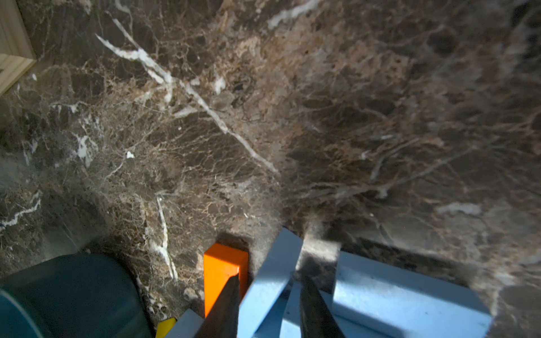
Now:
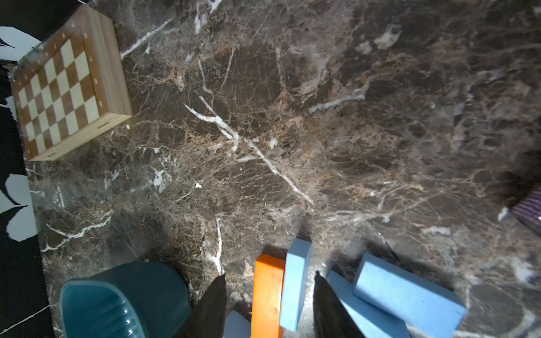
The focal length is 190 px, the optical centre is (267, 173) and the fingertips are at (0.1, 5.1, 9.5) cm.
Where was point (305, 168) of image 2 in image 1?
[266, 121]
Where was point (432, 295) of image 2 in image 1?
[441, 303]
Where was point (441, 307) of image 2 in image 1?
[454, 317]
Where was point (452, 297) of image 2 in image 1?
[471, 303]
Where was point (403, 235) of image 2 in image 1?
[407, 216]
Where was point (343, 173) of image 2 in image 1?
[321, 126]
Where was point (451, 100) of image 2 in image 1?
out of view
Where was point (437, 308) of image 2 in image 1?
[448, 319]
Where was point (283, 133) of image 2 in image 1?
[233, 68]
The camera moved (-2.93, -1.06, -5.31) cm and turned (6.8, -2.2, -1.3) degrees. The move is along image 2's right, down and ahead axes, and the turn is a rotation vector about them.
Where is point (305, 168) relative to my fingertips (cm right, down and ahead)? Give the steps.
Same point in image 1: (266, 121)
Lens distortion: small
With the camera's turn undone = (266, 121) rotated by (-6.8, 2.2, 1.3) degrees = (274, 145)
Parallax in x = 274 - 305 = -31 px
Pixels from centre = 274 - 267 = 7 px
Depth = (focal length × move right - pixels from centre × move ahead) / parallax = (190 × (-2.93) - 7 × (-5.31)) / (-31) = (-556.7 - (-37.17)) / (-31) = -519.53 / (-31) = 16.8 cm
Right of the camera = (x - centre x) × depth / focal length = (305 - 267) × 16.8 / 190 = 3.4 cm
Down from the camera = (y - centre y) × depth / focal length = (168 - 173) × 16.8 / 190 = -0.4 cm
From the fingertips = (right, down, depth) - fingertips = (3.4, -0.4, 16.8) - (0.1, 5.1, 9.5) = (3.3, -5.5, 7.3) cm
Between the fingers? no
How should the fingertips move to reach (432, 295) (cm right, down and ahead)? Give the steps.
Same point in image 1: (441, 303)
Lens distortion: small
With the camera's turn undone = (441, 303) rotated by (-6.8, 2.2, 1.3) degrees = (470, 350)
Parallax in y = 350 - 295 = 55 px
Pixels from centre = 350 - 173 = 177 px
Depth = (focal length × move down - pixels from centre × move ahead) / parallax = (190 × (-1.06) - 177 × (-5.31)) / 55 = (-201.4 - (-939.87)) / 55 = 738.47 / 55 = 13.4 cm
Right of the camera ≈ 11.7 cm
Down from the camera ≈ 8.0 cm
From the fingertips = (right, down, depth) - fingertips = (11.7, 8.0, 13.4) - (0.1, 5.1, 9.5) = (11.6, 2.9, 3.9) cm
Between the fingers? no
